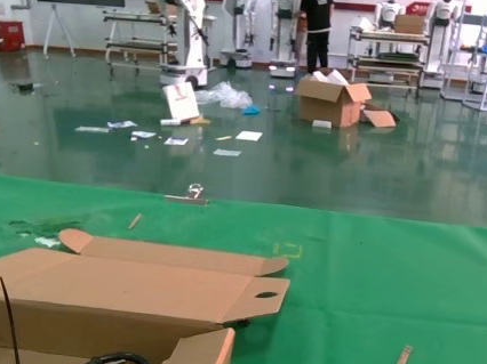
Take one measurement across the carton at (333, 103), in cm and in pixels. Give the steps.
Physical size ≈ 55.9 cm
Endpoints: (301, 100), (360, 106)
Size in the image = √((360 − 301)² + (106 − 100)²) = 59 px
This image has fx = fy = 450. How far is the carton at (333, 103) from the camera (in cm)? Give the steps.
Depth = focal length × physical size / size in the image = 450 × 55.9 / 59 = 426.4 cm
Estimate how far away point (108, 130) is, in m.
3.559
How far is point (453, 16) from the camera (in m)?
5.081
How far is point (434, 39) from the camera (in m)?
5.259
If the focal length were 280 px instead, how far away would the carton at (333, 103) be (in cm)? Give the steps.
Depth = focal length × physical size / size in the image = 280 × 55.9 / 59 = 265.3 cm
